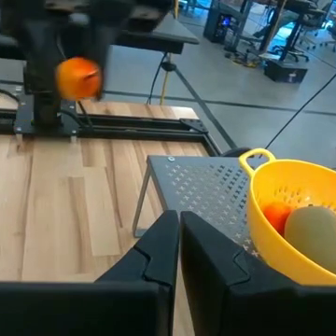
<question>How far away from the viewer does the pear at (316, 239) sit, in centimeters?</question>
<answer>Roughly 26.2 cm from the viewpoint.</answer>
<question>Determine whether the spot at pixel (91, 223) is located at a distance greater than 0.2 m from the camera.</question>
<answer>Yep</answer>
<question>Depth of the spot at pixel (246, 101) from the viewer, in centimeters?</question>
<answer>It's about 344.2 cm away.</answer>
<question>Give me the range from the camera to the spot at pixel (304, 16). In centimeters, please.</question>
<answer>It's roughly 436.2 cm from the lens.</answer>
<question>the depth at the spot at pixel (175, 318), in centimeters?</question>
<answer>Approximately 39.2 cm.</answer>
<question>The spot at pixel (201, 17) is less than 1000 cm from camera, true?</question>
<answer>Yep</answer>
